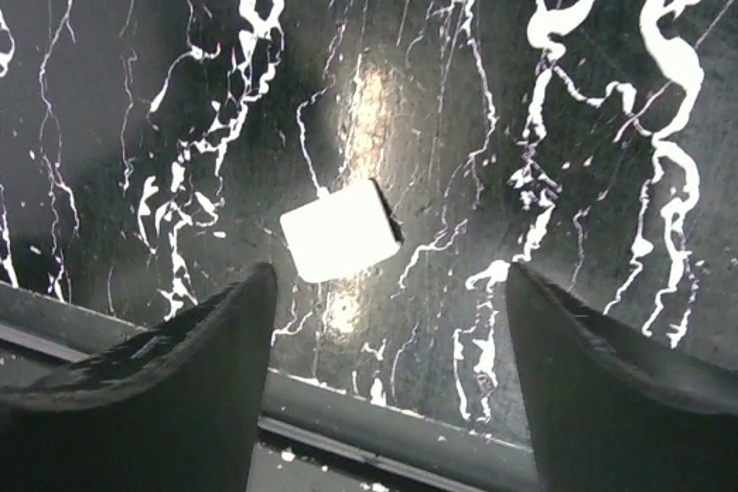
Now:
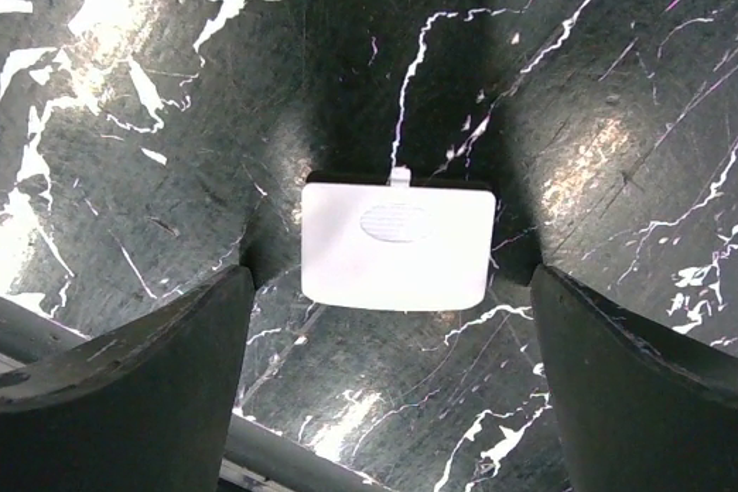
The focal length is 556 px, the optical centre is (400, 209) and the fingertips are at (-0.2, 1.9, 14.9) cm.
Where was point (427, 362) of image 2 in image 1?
[399, 305]
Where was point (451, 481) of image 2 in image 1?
[470, 401]
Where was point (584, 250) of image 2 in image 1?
[442, 190]
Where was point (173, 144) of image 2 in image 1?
[225, 225]
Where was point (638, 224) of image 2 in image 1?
[463, 158]
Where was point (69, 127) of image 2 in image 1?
[185, 236]
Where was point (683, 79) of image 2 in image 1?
[430, 71]
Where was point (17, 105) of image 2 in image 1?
[164, 235]
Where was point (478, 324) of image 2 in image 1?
[413, 265]
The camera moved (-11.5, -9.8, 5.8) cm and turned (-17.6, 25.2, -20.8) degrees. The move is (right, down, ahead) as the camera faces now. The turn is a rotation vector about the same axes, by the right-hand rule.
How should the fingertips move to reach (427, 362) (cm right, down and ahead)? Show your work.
Same point in image 1: (399, 305)
Lens distortion: small
Without the rotation = (399, 305) rotated by (17.6, -25.2, 20.8) degrees = (135, 79)
Parallax in x = 135 − 427 = -292 px
Pixels from centre = 135 − 400 = -265 px
Depth = (focal length × move right − pixels from centre × move ahead) ÷ parallax = (556 × (-11.5) − (-265) × 5.8) ÷ (-292) = (-6394 − (-1537)) ÷ (-292) = -4857 ÷ (-292) = 16.6 cm
Right of the camera = (x − centre x) × depth ÷ focal length = (427 − 400) × 16.6 ÷ 556 = 0.8 cm
Down from the camera = (y − centre y) × depth ÷ focal length = (362 − 209) × 16.6 ÷ 556 = 4.6 cm
Offset = (right, down, depth) − fingertips = (0.8, 4.6, 16.6) − (-0.2, 1.9, 14.9) = (1.0, 2.7, 1.7) cm
Between the fingers? no
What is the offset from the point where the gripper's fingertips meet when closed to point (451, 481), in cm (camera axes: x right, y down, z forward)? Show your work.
Same point in image 1: (470, 401)
Lens distortion: small
Without the rotation = (470, 401) rotated by (17.6, -25.2, 20.8) degrees = (182, 197)
Parallax in y = 197 − 481 = -284 px
Pixels from centre = 197 − 209 = -12 px
Depth = (focal length × move down − pixels from centre × move ahead) ÷ parallax = (556 × (-9.8) − (-12) × 5.8) ÷ (-284) = (-5448.8 − (-69.6)) ÷ (-284) = -5379.2 ÷ (-284) = 18.9 cm
Right of the camera = (x − centre x) × depth ÷ focal length = (451 − 400) × 18.9 ÷ 556 = 1.7 cm
Down from the camera = (y − centre y) × depth ÷ focal length = (481 − 209) × 18.9 ÷ 556 = 9.2 cm
Offset = (right, down, depth) − fingertips = (1.7, 9.2, 18.9) − (-0.2, 1.9, 14.9) = (1.9, 7.3, 4.0) cm
Between the fingers? no
